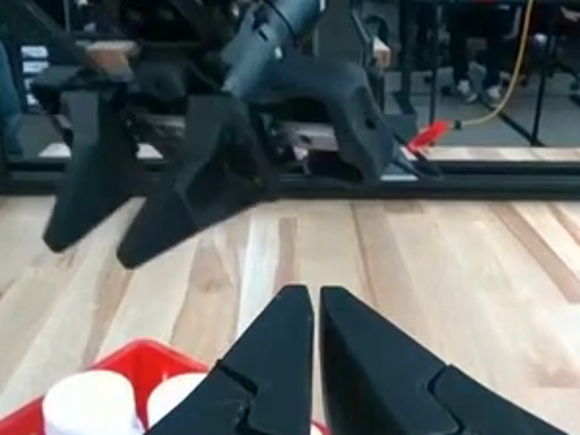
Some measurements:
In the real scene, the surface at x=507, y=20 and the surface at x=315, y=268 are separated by 359.2 centimeters, point to point.
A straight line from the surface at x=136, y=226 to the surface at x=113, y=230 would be 33.4 centimeters long.
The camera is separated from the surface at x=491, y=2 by 356.4 centimeters.
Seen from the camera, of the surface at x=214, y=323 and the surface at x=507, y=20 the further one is the surface at x=507, y=20.
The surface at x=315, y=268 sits 51.2 centimeters from the camera.
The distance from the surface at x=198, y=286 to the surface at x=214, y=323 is 5.6 centimeters.
